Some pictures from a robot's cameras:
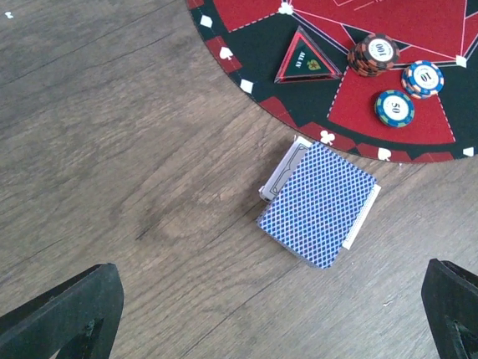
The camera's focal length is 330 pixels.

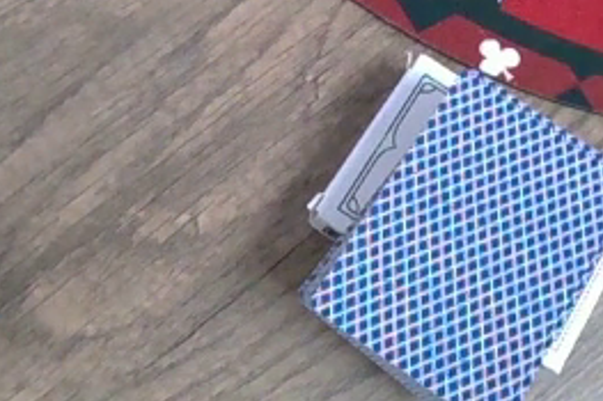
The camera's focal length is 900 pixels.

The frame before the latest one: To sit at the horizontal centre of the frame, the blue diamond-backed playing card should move left.
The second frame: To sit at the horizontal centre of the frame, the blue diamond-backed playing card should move left.
